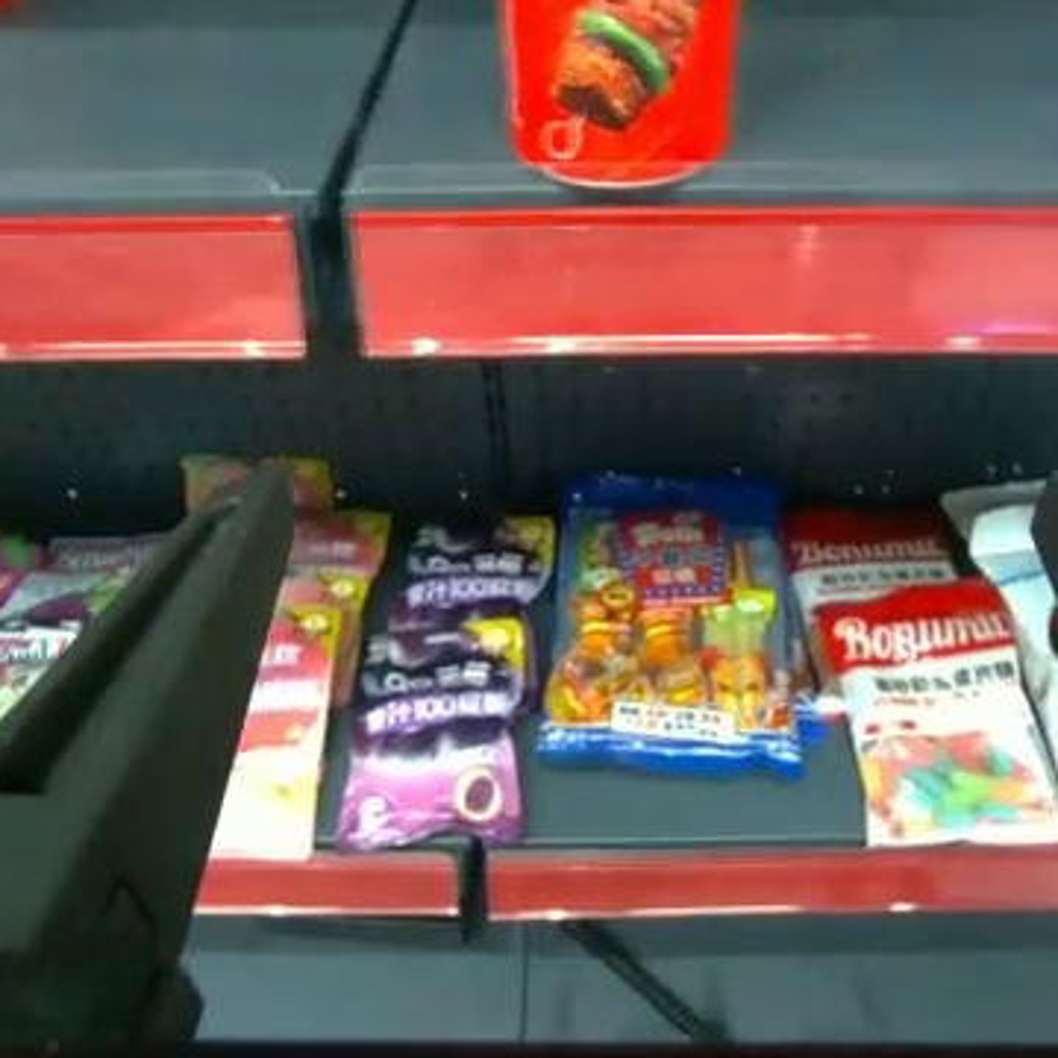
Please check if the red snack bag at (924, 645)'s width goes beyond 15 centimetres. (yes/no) no
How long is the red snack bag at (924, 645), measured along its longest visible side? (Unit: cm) Probably 16.2 centimetres.
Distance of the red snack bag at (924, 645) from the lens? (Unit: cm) Roughly 61.5 centimetres.
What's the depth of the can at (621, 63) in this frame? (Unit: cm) Close to 24.9 centimetres.
